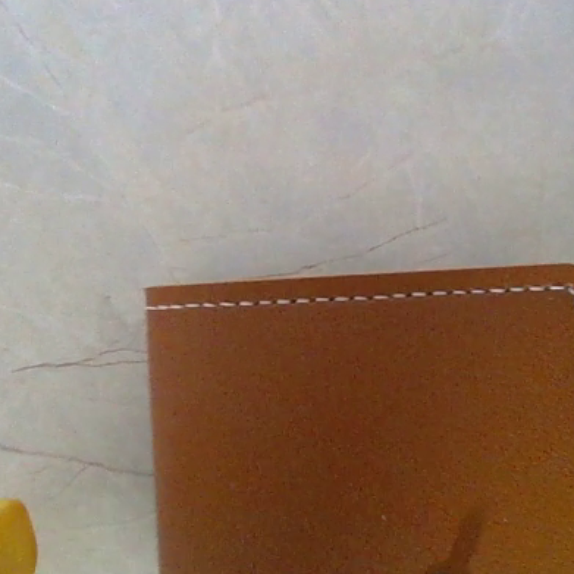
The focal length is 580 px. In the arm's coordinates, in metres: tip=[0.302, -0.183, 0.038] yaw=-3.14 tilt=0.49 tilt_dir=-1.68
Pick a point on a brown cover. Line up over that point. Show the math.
Brown cover: at (367, 435)
Going straight down, the gripper lands at: (313, 529)
Error right in the image ≈ 0.008 m
Error up in the image ≈ 0.015 m
Image right, in the arm's axes = (cos(yaw), sin(yaw)) = (cos(-3.14), sin(-3.14)) = (-1.000, -0.002)
Image up, in the arm's axes = (-sin(yaw), cos(yaw)) = (0.002, -1.000)
Move = error right × image right + error up × image up = 0.008 × (-1.000, -0.002) + 0.015 × (0.002, -1.000) = (-0.008, -0.015) m
New position = tip + move = (0.302, -0.183) + (-0.008, -0.015) = (0.294, -0.198) m
Distance to move = √((-0.008)² + (-0.015)²) = 0.017 m
Lined up before moving (within 0.02 m)? 0.017 < 0.02, so yes
